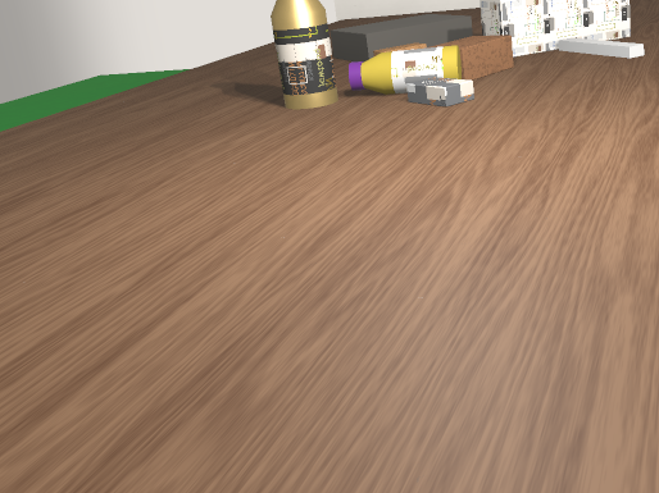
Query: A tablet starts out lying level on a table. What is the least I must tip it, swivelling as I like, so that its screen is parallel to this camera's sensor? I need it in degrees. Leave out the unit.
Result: 70
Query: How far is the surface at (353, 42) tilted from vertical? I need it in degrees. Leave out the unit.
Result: 0
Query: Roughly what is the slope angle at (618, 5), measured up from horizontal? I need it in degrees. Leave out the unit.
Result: 90
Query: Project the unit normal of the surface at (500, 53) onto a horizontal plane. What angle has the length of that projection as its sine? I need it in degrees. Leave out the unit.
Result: 90
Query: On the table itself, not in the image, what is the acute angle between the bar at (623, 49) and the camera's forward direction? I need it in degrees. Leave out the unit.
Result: 18
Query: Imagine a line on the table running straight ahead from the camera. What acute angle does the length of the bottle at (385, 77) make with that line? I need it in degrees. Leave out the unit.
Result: 74
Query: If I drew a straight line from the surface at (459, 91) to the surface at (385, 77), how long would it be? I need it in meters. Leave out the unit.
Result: 0.10
